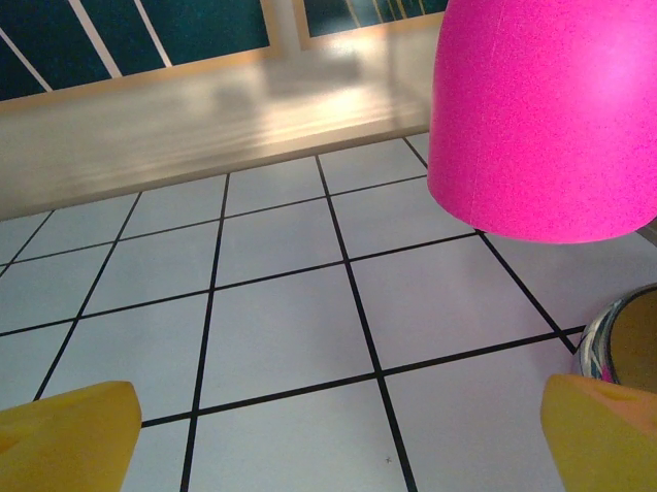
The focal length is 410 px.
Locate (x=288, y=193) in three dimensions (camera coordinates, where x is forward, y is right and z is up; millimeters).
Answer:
(400, -39, 51)

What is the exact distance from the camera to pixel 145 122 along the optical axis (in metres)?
0.45

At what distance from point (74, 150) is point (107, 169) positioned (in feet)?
0.12

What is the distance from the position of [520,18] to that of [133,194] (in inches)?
17.09

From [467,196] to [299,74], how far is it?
35.4 cm

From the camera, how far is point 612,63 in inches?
4.31

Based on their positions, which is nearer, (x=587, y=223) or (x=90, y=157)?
(x=587, y=223)

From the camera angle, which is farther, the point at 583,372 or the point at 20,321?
the point at 20,321

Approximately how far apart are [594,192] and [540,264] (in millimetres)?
155

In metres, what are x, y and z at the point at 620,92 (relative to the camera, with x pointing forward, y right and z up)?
(0.112, 0.081, 0.043)

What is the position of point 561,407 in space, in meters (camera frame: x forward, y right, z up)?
(0.085, 0.049, -0.034)

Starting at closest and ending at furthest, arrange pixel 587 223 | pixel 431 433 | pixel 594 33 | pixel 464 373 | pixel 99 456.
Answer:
1. pixel 99 456
2. pixel 594 33
3. pixel 587 223
4. pixel 431 433
5. pixel 464 373

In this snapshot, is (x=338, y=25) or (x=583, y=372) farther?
(x=338, y=25)

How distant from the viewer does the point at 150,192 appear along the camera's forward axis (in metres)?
0.45

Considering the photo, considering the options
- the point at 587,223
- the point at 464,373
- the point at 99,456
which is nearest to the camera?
the point at 99,456

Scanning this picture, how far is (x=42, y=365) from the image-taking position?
0.26 meters

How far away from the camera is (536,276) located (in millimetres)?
258

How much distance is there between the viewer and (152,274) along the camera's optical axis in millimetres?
323

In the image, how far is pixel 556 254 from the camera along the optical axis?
27.2 cm

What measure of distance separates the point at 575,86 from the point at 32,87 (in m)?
0.49

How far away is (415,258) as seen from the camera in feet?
0.95

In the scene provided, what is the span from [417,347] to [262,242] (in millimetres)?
161

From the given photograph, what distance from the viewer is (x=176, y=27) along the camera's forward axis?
1.331 feet
